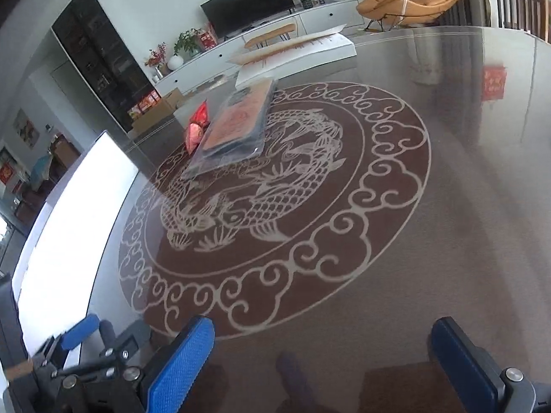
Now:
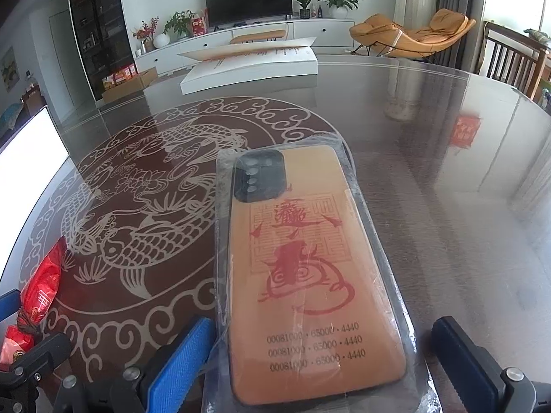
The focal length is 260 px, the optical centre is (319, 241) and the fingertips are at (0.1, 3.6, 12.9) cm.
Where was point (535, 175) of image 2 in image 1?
out of view
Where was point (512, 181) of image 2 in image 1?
out of view
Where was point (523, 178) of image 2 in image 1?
out of view
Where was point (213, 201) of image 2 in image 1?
[320, 161]
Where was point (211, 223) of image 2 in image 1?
[326, 175]
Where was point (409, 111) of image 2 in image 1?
[435, 74]
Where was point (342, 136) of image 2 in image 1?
[403, 100]
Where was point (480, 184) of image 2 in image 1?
[521, 135]
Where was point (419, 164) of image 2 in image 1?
[459, 125]
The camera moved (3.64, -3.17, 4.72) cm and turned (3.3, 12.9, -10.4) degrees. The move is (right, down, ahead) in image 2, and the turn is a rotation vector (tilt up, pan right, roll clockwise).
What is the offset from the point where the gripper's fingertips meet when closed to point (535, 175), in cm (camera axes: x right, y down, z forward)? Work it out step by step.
Same point in image 1: out of view, so can't triangulate
Estimated depth ≈ 19.8 cm
Right of the camera ≈ 23.0 cm
Down from the camera ≈ -7.1 cm
From the fingertips = (right, down, depth) − fingertips = (23.0, -7.1, 19.8) − (0.1, 3.6, 12.9) = (22.9, -10.7, 6.9) cm
Would the fingertips close on that exact spot? no
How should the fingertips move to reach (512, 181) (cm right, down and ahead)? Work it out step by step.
Same point in image 1: out of view, so can't triangulate
Estimated depth ≈ 18.6 cm
Right of the camera ≈ 17.8 cm
Down from the camera ≈ -5.5 cm
From the fingertips = (right, down, depth) − fingertips = (17.8, -5.5, 18.6) − (0.1, 3.6, 12.9) = (17.7, -9.1, 5.7) cm
Would the fingertips close on that exact spot? no
